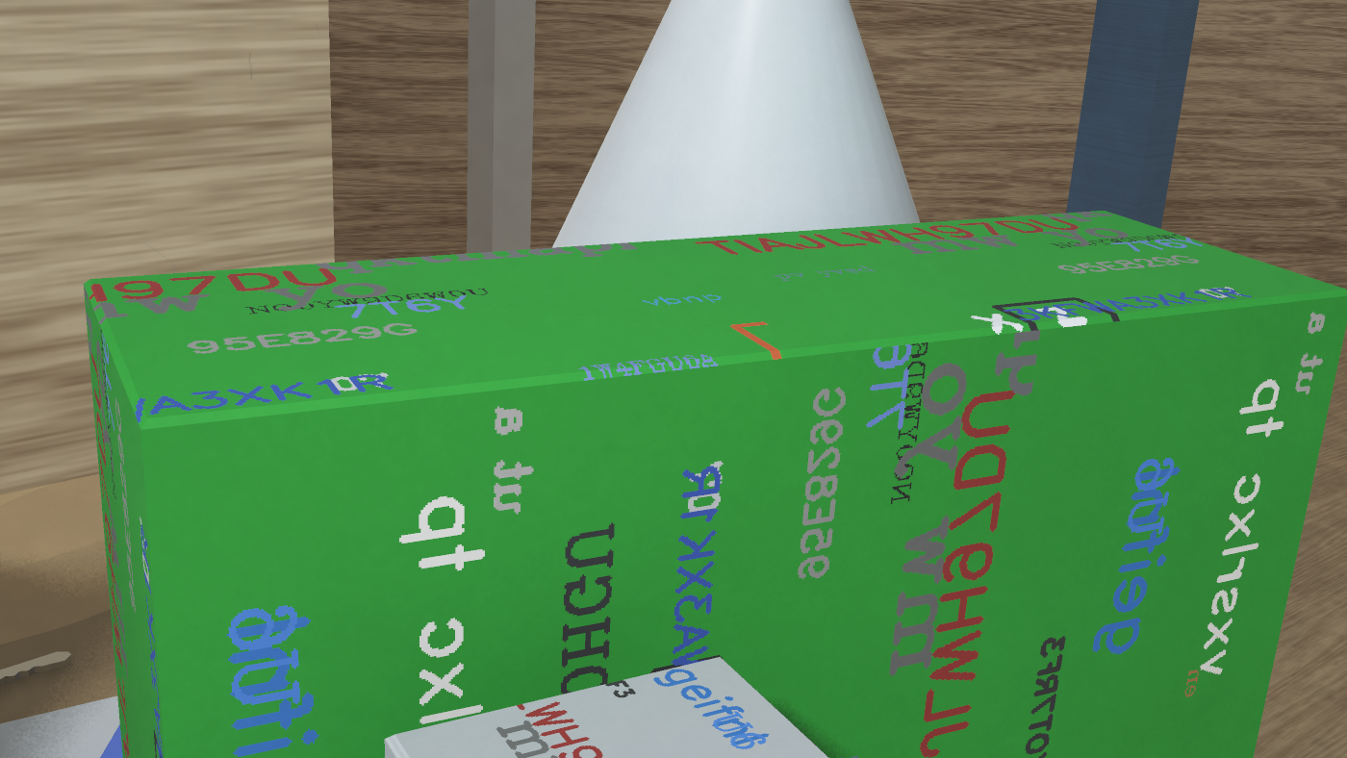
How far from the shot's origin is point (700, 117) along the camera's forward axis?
0.26 m

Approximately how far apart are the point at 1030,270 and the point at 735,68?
69 mm

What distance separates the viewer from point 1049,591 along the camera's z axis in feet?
0.68

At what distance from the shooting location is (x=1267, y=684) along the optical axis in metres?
0.24

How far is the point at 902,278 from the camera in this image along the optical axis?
208mm

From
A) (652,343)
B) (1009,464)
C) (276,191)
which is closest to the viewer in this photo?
(652,343)

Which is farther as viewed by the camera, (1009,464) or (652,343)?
(1009,464)

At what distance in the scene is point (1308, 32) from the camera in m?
3.35

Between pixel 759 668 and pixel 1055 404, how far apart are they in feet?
0.17

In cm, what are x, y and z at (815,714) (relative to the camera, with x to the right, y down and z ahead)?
(1.9, 4.5, 19.5)

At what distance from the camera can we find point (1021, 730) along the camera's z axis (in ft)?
0.70

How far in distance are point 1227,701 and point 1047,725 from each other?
38mm

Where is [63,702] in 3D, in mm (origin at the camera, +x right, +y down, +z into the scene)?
(-192, 102, 461)

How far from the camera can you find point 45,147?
0.71 m

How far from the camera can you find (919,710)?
20.4 centimetres

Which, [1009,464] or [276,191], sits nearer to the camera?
[1009,464]

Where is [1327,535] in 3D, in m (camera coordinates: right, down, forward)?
(0.984, 0.235, 2.206)

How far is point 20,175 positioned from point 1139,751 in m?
0.63

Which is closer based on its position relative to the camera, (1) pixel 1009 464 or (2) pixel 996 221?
(1) pixel 1009 464

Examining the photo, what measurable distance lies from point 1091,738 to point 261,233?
65.4 cm

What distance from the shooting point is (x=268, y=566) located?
153 millimetres

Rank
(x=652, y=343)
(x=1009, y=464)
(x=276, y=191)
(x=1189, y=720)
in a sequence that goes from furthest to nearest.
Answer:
1. (x=276, y=191)
2. (x=1189, y=720)
3. (x=1009, y=464)
4. (x=652, y=343)

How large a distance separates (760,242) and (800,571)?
59mm
